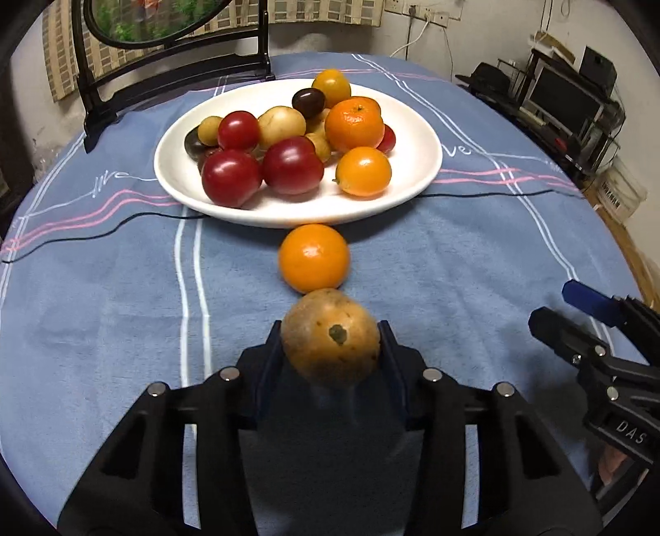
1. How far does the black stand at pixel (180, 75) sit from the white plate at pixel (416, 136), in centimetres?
40.9 cm
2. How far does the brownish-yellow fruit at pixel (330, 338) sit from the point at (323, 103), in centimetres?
17.4 cm
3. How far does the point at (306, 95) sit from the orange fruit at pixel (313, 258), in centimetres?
13.6 cm
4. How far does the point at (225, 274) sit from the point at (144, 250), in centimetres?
6.9 cm
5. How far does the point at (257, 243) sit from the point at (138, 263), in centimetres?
8.8 cm
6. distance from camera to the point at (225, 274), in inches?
5.5 in
